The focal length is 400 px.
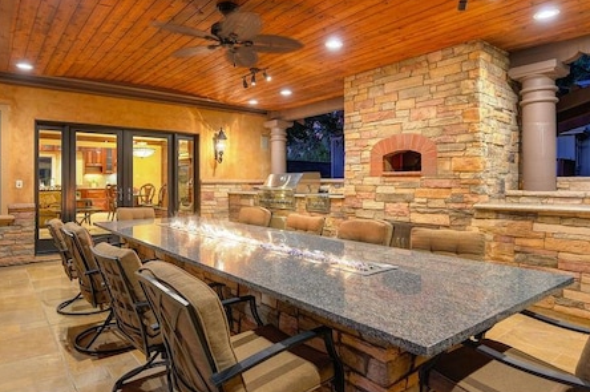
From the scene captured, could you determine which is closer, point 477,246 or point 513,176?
point 477,246

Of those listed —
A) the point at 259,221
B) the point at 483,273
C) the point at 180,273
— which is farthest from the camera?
the point at 259,221

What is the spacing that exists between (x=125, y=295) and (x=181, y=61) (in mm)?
3831

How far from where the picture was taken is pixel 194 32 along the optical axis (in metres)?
3.05

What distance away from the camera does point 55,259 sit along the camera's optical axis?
593 centimetres

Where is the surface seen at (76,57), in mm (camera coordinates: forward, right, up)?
(4811, -2773, 1753)

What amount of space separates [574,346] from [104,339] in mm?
3636

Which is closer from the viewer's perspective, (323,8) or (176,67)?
(323,8)

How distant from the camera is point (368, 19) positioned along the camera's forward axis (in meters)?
3.85

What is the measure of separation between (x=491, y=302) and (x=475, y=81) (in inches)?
141

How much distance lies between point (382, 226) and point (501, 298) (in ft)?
5.15

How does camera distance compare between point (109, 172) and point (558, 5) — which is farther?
point (109, 172)

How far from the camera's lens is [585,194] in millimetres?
4109

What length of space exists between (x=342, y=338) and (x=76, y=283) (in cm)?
415

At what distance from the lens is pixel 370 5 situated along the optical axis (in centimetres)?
356

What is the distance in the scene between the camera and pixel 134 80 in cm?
601

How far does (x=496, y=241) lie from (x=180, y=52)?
12.1 feet

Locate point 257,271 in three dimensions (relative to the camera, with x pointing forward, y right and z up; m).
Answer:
(2.12, -0.21, -0.40)

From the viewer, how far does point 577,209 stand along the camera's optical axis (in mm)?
3706

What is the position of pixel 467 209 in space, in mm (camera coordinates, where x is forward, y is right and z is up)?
(4739, 1977, -146)

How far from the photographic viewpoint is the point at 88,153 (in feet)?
23.8

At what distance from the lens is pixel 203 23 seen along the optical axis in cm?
378

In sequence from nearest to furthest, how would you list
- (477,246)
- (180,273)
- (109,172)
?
1. (180,273)
2. (477,246)
3. (109,172)
